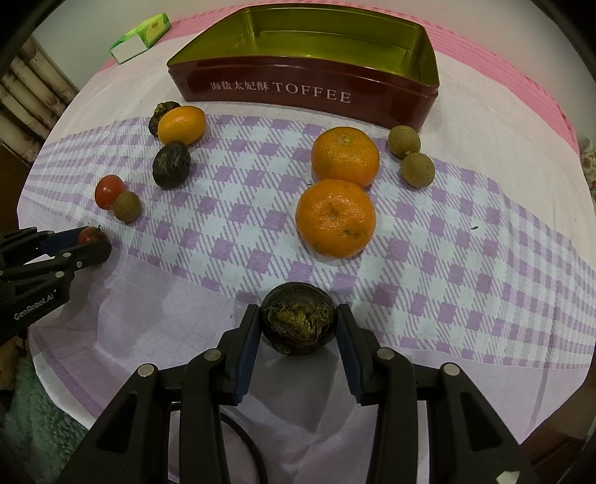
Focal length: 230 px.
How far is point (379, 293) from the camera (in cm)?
12.4
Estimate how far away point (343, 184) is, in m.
0.109
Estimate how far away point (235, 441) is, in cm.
11.0
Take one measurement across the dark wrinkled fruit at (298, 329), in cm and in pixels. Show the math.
Physical size ≈ 3.8 cm
Edge pixels: (298, 282), (298, 356)
Size in the image = 356 - 282 = 74 px
